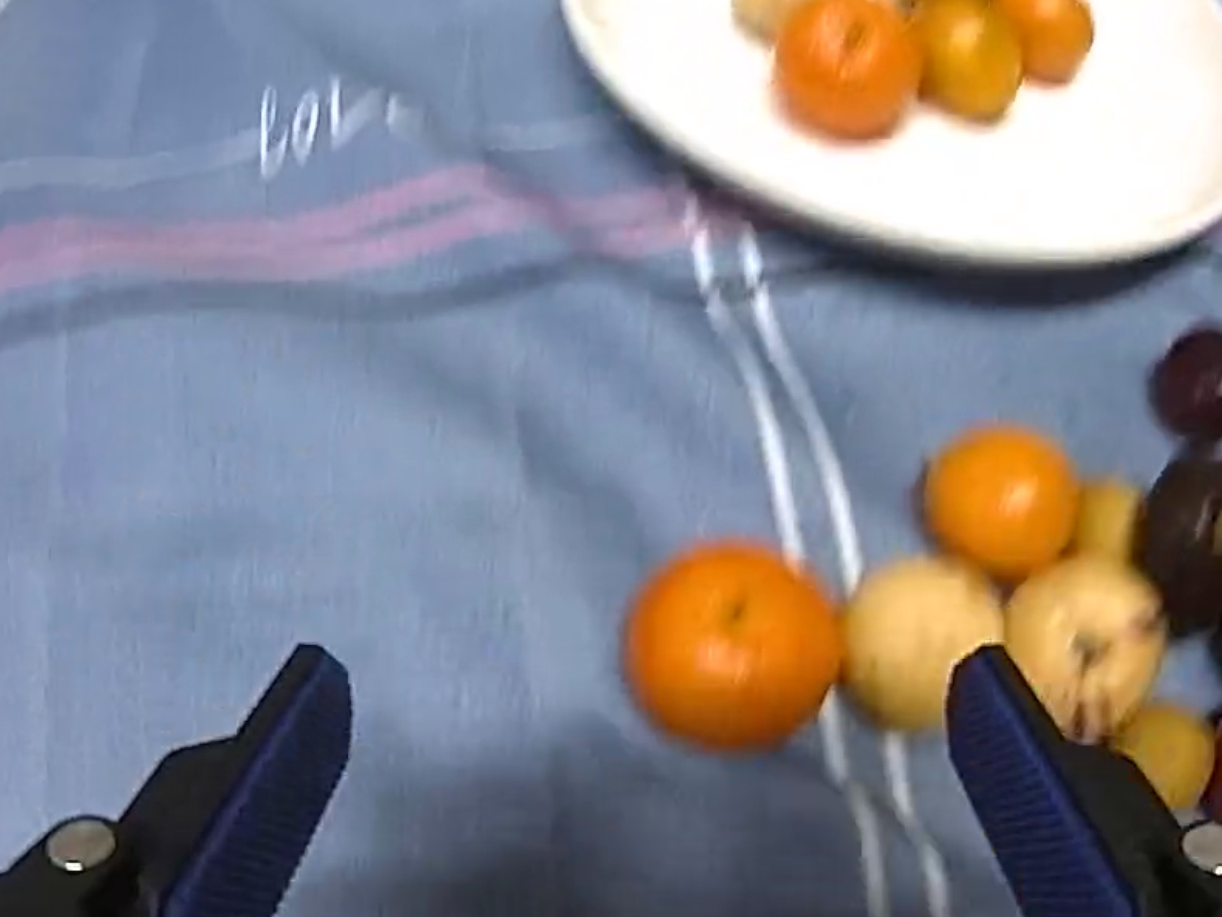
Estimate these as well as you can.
At what distance from the camera does the white plate at column 1139, row 158 appear?
A: 21.3 inches B: 11.3 inches C: 40.2 inches
Answer: B
Does the small orange at column 735, row 647 fit in 0.7 inches of space side to side?
A: Yes B: No
Answer: B
How far back from the lens is the small orange at column 735, row 647?
A: 7.1 inches B: 15.5 inches
Answer: A
